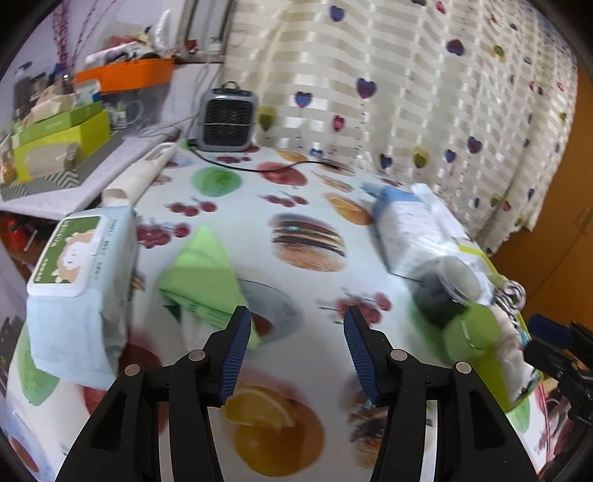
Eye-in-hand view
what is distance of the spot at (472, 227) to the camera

Maybe 80.3 cm.

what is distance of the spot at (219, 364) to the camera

Maybe 7.3 cm.

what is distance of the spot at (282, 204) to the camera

Maybe 32.6 cm.

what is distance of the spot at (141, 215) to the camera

Maybe 24.0 cm.

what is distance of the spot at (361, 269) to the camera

Maybe 26.6 cm.

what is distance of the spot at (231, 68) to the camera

Maybe 39.4 cm.

